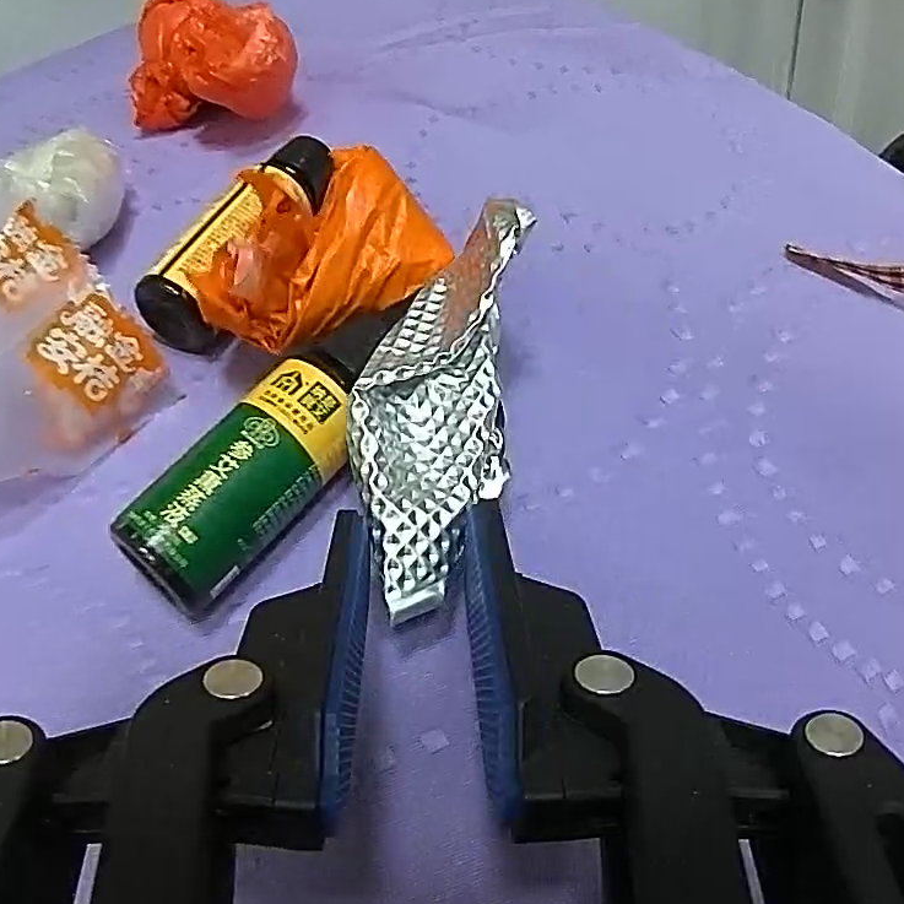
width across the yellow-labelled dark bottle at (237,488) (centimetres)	2.3
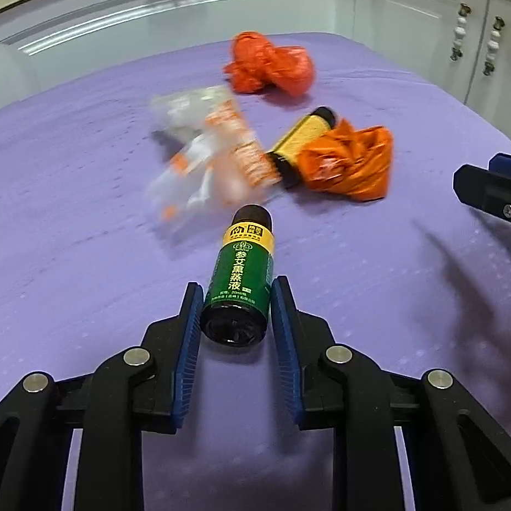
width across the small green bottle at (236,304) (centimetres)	2.2
